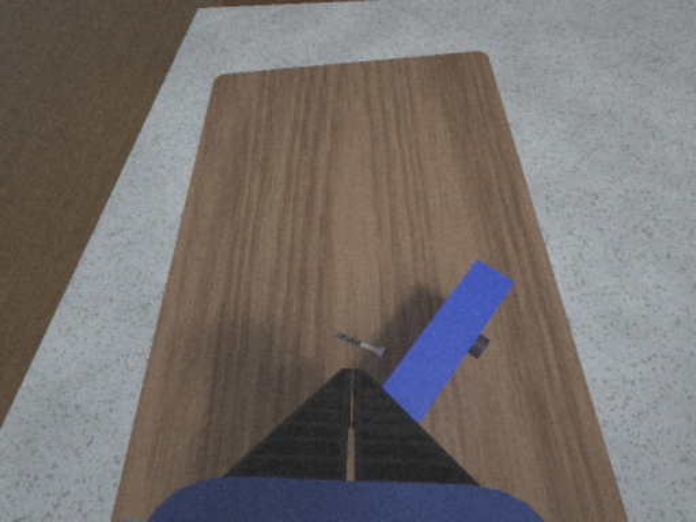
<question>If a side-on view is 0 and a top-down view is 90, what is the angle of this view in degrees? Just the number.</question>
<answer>63</answer>
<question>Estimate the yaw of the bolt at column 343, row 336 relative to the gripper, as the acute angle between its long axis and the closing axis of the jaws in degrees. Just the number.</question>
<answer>21</answer>
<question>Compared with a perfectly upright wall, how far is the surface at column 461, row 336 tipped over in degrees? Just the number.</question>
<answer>90</answer>
